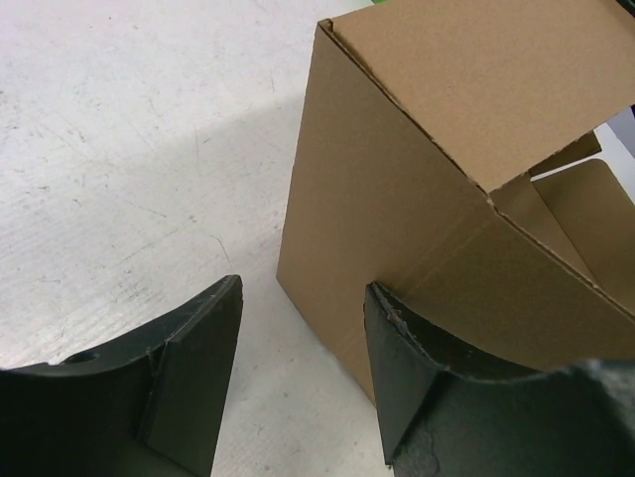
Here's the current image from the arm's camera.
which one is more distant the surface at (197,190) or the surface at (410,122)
The surface at (197,190).
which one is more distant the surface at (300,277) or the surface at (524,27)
The surface at (300,277).
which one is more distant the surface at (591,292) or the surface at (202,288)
The surface at (202,288).
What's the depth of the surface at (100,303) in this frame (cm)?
20.7 centimeters.
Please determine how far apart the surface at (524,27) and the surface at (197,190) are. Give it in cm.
19.6 centimeters.
